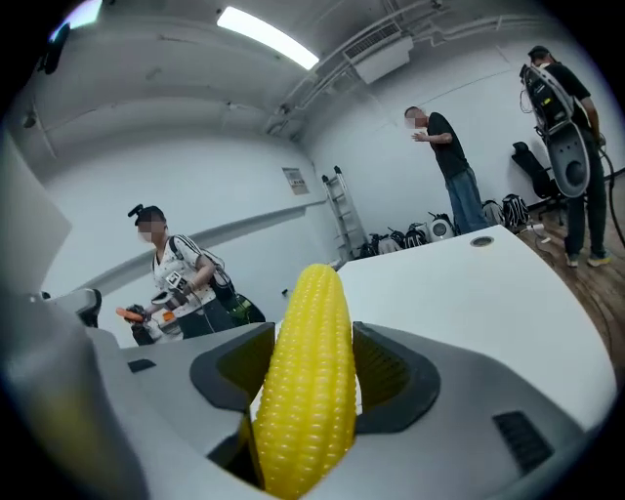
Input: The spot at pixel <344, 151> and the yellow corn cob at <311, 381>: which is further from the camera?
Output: spot at pixel <344, 151>
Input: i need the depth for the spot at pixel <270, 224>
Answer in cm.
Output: 200
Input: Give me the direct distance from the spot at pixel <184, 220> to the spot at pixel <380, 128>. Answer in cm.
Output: 296
